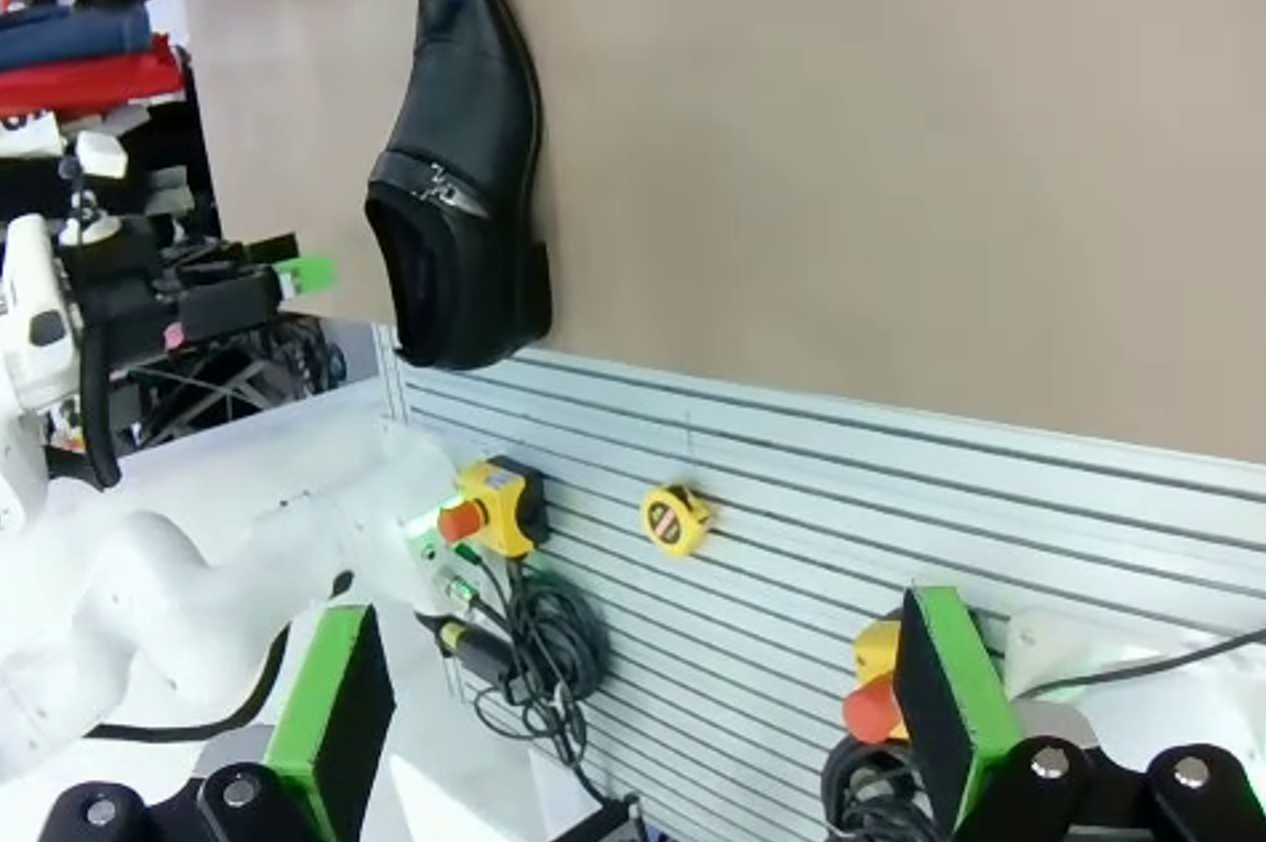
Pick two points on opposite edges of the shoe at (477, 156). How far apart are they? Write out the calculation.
Real size ≈ 10.3 cm
Edges: (379, 161), (539, 153)
Apparent size = √((539 - 379)² + (161 - 153)²) = 160 px
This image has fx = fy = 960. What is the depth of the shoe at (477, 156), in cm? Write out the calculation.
Depth = focal length · real size / apparent size = 960 · 10.3 / 160 = 61.8 cm
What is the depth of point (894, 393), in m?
0.463
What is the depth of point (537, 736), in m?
1.070
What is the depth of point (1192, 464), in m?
0.481
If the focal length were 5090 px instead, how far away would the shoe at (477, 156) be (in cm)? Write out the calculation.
Depth = focal length · real size / apparent size = 5090 · 10.3 / 160 = 327.7 cm
